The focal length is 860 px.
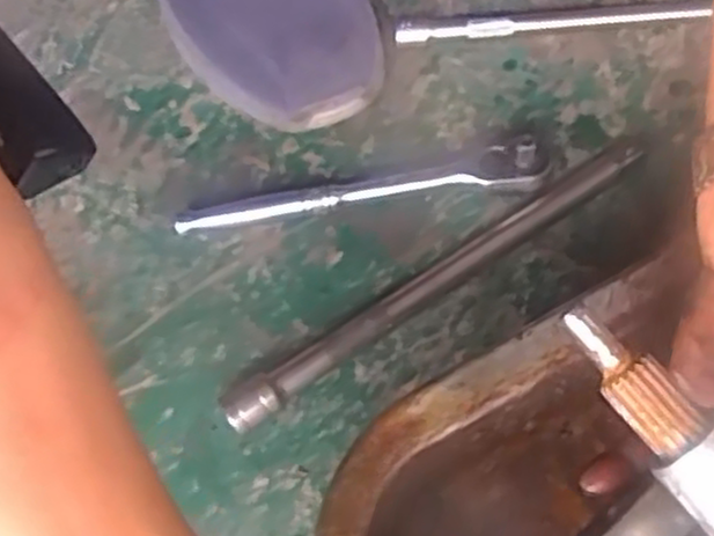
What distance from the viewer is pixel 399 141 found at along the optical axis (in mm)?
465

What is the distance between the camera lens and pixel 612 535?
0.276 metres

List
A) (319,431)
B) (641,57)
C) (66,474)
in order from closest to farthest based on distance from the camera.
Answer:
1. (66,474)
2. (319,431)
3. (641,57)

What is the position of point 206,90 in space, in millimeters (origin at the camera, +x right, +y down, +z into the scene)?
(-81, -97, 482)

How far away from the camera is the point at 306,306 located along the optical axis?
44.3 centimetres

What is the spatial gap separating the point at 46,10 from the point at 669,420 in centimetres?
41.1

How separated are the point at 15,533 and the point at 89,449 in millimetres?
26

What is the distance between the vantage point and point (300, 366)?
0.415 metres

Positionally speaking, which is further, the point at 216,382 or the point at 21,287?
the point at 216,382

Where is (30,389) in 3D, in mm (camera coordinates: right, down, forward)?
(-84, 32, 231)

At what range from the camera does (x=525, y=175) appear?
43.4 cm

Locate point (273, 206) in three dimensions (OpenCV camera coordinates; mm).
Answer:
(-42, -31, 447)

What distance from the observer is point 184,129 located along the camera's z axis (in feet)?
1.565

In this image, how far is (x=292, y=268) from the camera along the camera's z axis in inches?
17.77

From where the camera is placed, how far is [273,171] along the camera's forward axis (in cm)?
46.6

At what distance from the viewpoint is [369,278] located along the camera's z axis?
1.455 ft

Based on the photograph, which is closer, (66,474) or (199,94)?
(66,474)

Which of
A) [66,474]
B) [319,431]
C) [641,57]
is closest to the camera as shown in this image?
[66,474]

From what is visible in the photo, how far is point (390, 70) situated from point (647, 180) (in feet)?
0.497

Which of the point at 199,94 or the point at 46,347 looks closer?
the point at 46,347

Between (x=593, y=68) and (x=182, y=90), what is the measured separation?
0.744 feet

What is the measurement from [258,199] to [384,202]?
2.59 inches

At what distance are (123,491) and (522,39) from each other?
0.346 metres
